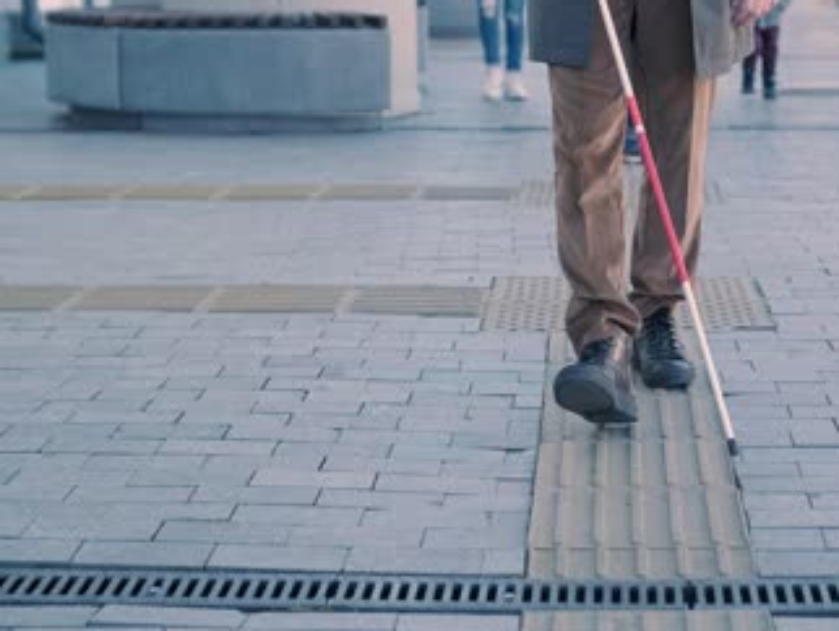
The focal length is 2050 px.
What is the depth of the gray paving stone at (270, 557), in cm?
431.2
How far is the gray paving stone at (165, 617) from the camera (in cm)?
397.3
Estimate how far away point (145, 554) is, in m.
4.332
